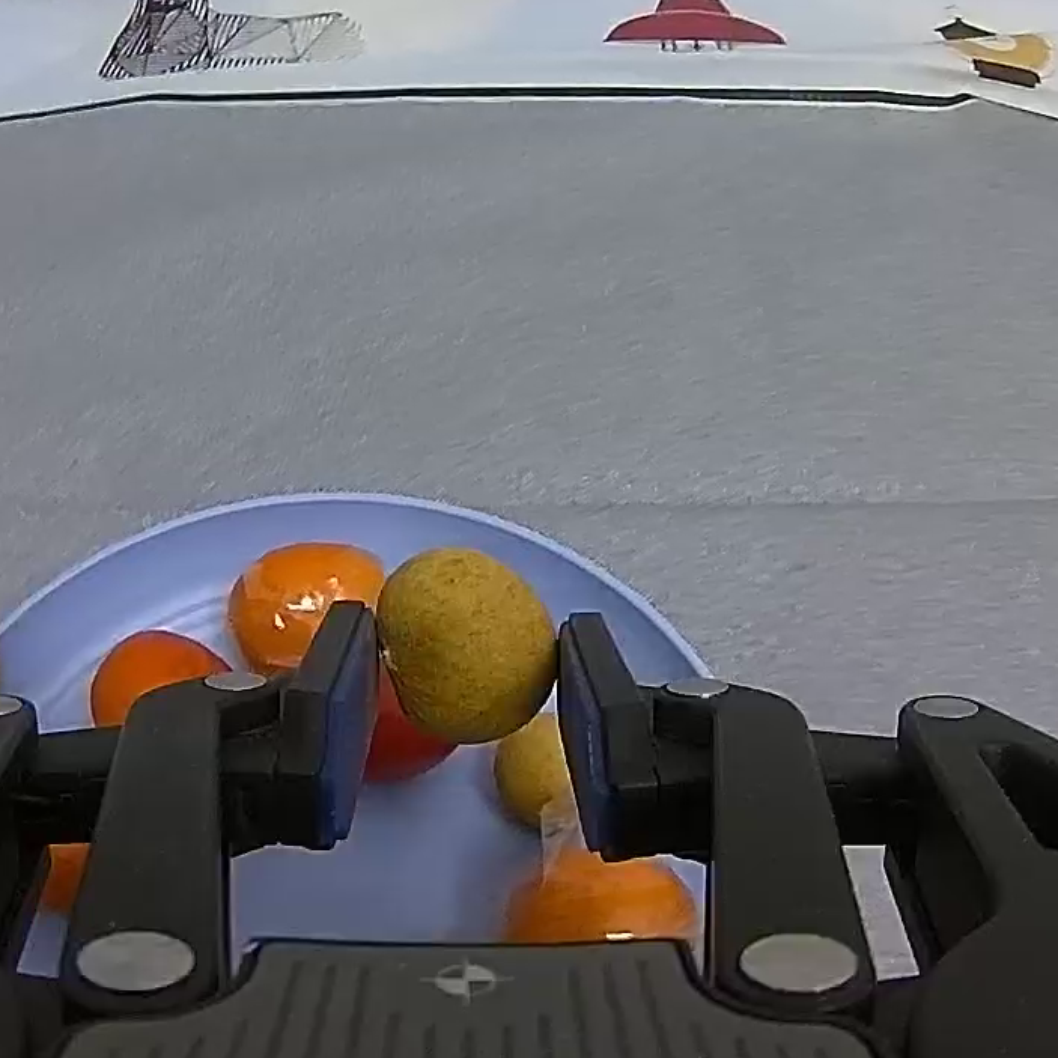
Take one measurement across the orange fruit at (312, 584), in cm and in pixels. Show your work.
Real span: about 3.8 cm
Edges: (238, 644), (357, 548)
Span in the image = sqrt((357 - 238)^2 + (644 - 548)^2) = 153 px
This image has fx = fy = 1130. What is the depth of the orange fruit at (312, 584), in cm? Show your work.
Depth = focal length * real span / span in the image = 1130 * 3.8 / 153 = 28.1 cm
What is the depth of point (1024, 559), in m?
0.295
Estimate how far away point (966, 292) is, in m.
0.371
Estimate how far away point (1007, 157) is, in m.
0.422
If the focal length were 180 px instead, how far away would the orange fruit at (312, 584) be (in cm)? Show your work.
Depth = focal length * real span / span in the image = 180 * 3.8 / 153 = 4.5 cm
